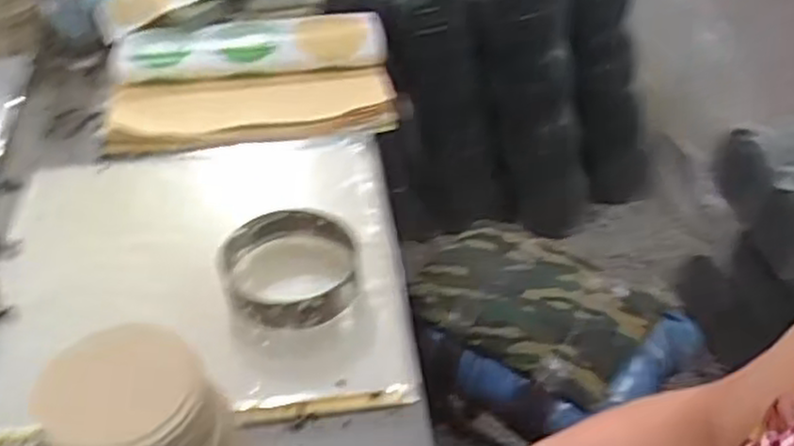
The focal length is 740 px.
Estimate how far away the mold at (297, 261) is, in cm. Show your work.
Edge pixels: (219, 269), (357, 269)
True size ≈ 18.0 cm
Size in the image = 357 - 219 = 138 px
Depth = focal length · true size / size in the image = 740 · 18.0 / 138 = 96.5 cm
